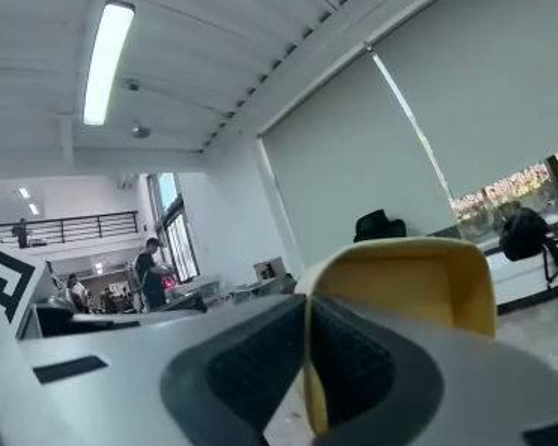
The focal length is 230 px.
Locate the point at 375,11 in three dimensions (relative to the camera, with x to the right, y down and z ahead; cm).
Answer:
(80.3, -183.8, 132.8)

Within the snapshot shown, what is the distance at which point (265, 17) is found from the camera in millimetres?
1449

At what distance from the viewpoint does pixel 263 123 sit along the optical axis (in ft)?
8.517

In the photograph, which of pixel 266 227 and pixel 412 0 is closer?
pixel 412 0

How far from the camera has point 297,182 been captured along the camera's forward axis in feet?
8.534

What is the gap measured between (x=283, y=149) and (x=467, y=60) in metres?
2.114

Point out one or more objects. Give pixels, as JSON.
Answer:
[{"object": "yellow container", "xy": [412, 283]}]

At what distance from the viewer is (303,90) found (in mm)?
2134

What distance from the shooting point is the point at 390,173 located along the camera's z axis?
1.817 m

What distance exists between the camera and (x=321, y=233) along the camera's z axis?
2506 millimetres

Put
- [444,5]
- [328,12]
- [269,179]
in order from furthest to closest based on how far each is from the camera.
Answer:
1. [269,179]
2. [328,12]
3. [444,5]

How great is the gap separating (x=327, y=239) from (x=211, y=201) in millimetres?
2064

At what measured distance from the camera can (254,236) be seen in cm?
302.6

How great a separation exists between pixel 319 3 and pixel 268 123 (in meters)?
1.460

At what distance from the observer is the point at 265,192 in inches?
107.70

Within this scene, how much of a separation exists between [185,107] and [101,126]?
0.999m

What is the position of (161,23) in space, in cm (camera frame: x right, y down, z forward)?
(-96.2, -145.9, 124.2)

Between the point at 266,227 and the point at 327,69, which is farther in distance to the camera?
the point at 266,227
